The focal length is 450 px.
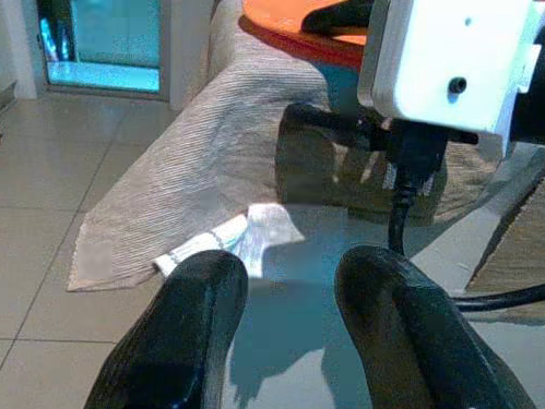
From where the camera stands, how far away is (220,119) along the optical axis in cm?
25.8

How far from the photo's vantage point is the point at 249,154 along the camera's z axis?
0.27 meters

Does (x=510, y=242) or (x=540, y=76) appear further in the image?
(x=510, y=242)

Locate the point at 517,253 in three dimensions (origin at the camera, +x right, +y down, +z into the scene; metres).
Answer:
(0.194, 0.039, 0.354)

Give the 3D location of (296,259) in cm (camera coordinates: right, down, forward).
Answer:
(1.7, 3.9, 30.8)

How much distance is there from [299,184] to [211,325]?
8.94 inches

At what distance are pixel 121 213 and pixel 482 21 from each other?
7.92 inches

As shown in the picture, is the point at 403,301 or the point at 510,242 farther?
the point at 510,242

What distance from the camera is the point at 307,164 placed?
0.28m

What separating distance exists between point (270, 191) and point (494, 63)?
0.532ft

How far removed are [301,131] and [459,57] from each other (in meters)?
0.13

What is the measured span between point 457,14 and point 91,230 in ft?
0.72

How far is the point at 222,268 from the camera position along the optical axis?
0.09m

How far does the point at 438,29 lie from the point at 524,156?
193mm

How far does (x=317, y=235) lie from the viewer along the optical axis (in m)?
0.31

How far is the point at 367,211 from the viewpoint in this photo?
0.995 feet

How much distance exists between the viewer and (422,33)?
0.14 metres

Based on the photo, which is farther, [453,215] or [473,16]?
[453,215]

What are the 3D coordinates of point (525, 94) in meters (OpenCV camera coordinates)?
(0.100, -0.043, 0.179)

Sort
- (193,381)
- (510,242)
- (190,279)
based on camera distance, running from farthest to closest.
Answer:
(510,242) → (190,279) → (193,381)

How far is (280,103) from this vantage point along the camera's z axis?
0.27 metres

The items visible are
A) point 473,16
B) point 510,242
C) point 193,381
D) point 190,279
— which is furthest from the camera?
point 510,242

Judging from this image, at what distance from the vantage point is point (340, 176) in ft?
0.95
